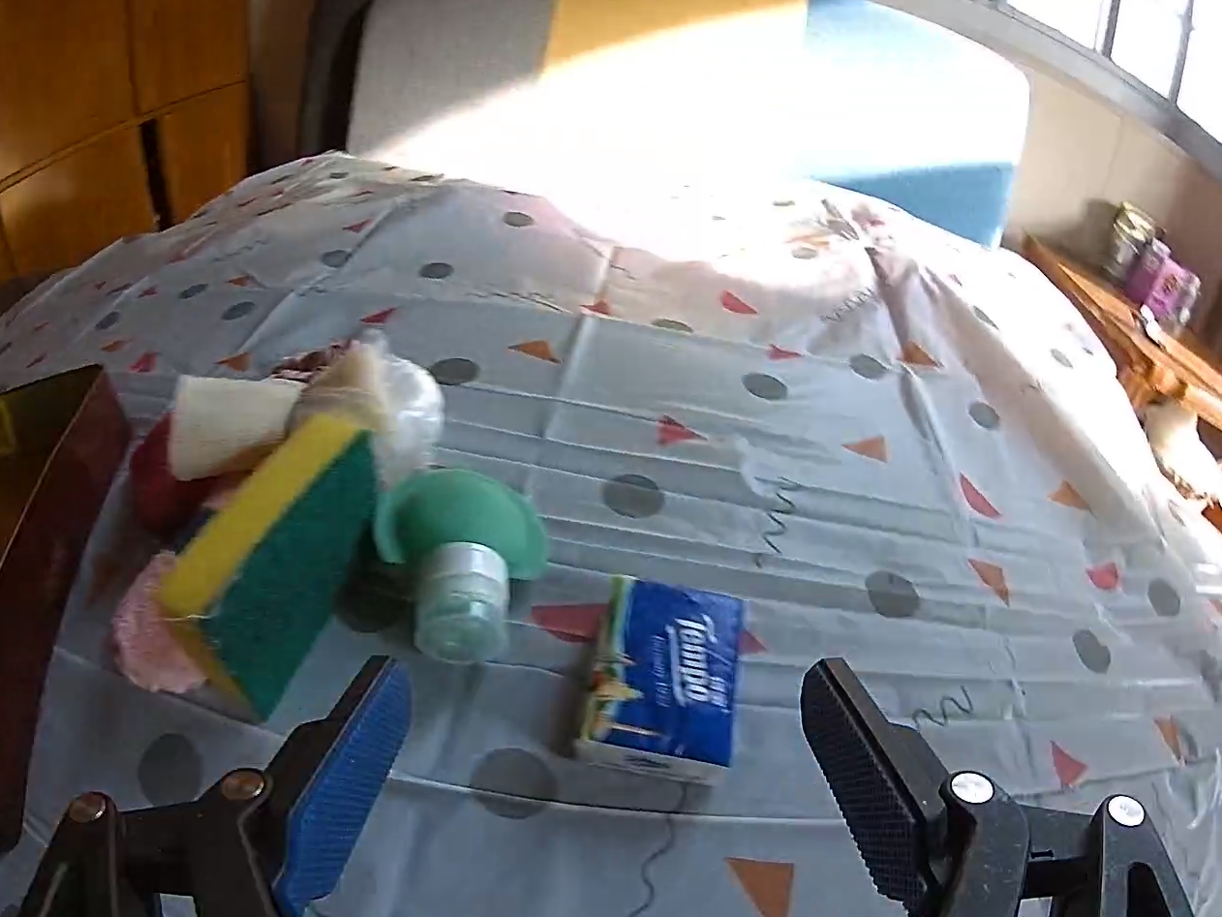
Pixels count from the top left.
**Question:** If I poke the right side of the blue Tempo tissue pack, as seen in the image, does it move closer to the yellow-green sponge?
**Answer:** Yes

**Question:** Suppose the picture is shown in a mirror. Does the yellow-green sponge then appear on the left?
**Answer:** No

